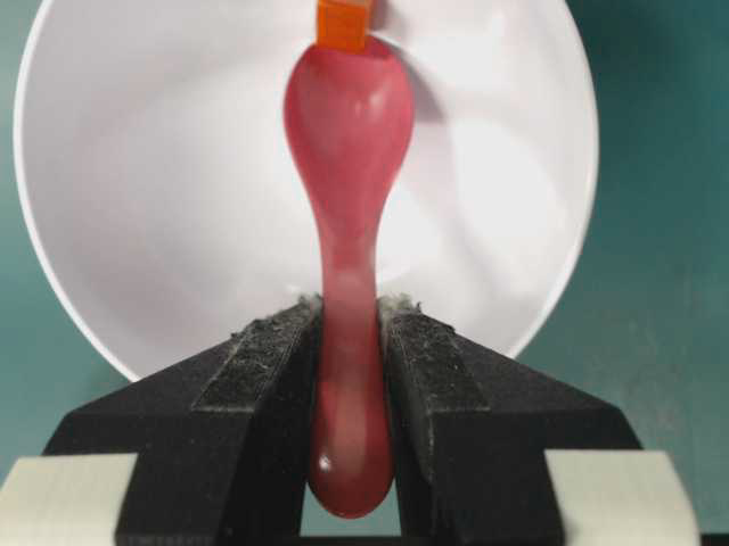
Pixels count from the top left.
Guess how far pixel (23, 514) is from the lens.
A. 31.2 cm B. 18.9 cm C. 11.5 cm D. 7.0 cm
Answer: D.
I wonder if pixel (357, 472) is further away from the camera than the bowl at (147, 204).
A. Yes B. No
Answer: B.
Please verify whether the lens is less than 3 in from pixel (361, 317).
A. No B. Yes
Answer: A.
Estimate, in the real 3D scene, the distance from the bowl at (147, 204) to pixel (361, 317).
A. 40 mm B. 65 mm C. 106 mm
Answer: C.
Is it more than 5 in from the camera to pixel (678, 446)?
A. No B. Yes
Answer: B.
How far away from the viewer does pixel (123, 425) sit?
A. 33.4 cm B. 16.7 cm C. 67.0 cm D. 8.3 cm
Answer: D.
